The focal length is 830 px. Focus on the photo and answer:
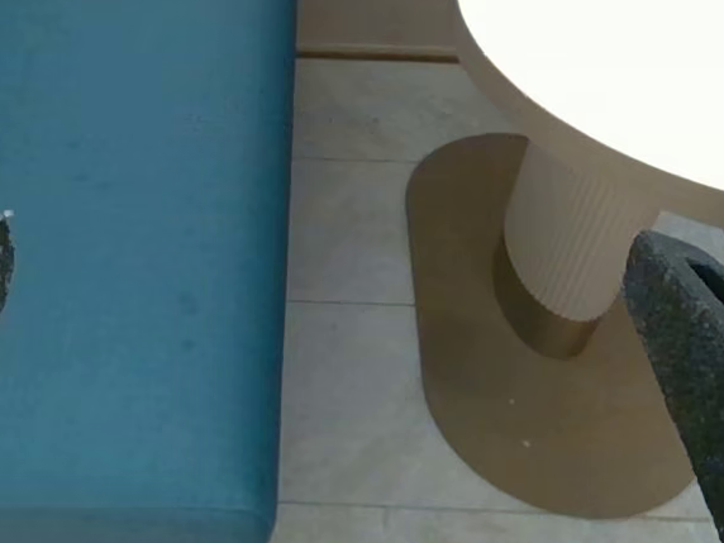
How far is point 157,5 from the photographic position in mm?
934

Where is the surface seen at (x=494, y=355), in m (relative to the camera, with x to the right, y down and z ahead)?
(0.167, 0.109, 1.105)

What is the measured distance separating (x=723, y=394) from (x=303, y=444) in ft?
3.02

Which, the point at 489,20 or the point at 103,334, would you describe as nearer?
the point at 489,20

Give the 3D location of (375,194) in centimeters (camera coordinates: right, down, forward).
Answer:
(1.6, -12.0, 129.8)

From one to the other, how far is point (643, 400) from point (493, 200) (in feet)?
1.23

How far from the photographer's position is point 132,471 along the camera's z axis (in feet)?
1.79

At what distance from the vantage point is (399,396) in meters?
1.06

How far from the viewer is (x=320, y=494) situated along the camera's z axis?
3.178 feet

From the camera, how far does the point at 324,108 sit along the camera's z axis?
1429 millimetres

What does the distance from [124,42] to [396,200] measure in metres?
0.54

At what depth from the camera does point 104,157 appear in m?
0.76

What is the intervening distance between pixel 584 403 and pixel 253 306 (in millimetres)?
568

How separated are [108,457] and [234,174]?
0.992 feet

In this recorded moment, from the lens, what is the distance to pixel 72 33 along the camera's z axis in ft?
2.92

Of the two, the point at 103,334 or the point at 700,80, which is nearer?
the point at 700,80

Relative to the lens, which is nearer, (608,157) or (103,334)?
(608,157)

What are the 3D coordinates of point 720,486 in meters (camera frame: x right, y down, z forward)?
(0.048, 0.029, 0.118)

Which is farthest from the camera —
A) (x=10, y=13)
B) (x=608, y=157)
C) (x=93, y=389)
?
(x=10, y=13)

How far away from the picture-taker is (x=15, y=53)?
861mm

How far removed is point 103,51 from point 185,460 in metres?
0.51

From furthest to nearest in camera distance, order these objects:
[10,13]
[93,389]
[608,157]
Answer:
1. [10,13]
2. [93,389]
3. [608,157]

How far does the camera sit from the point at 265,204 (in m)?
0.74
